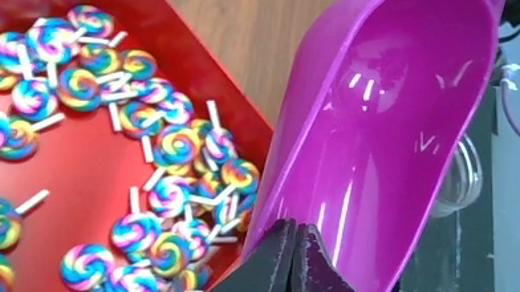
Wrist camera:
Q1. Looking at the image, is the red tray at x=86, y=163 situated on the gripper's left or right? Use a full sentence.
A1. For alignment with the red tray at x=86, y=163, the direction of travel is left.

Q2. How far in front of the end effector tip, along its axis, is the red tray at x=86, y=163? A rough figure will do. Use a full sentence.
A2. Measured along the approach axis, the fingertips are short of the red tray at x=86, y=163 by 12 cm.

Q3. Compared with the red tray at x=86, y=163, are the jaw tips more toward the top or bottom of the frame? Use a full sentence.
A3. The jaw tips are nearer the bottom of the frame than the red tray at x=86, y=163.

